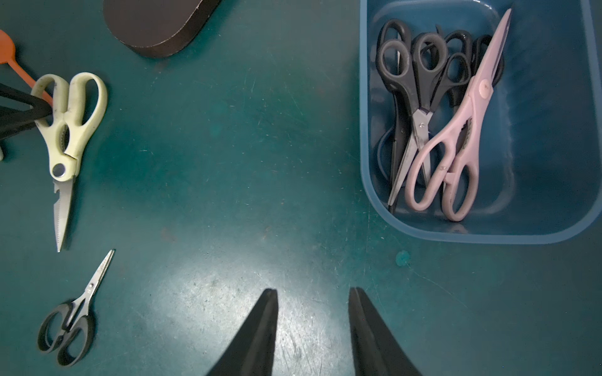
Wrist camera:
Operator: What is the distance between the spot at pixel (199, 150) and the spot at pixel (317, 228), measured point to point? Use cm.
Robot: ~16.0 centimetres.
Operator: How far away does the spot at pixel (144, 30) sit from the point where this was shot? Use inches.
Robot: ~9.8 inches.
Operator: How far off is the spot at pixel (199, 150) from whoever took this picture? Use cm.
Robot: ~24.6 centimetres.
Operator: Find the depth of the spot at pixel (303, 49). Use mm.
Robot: ~250 millimetres.
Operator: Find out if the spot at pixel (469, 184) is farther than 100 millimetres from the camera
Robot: Yes.
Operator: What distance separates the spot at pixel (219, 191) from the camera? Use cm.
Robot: ~23.8 centimetres.
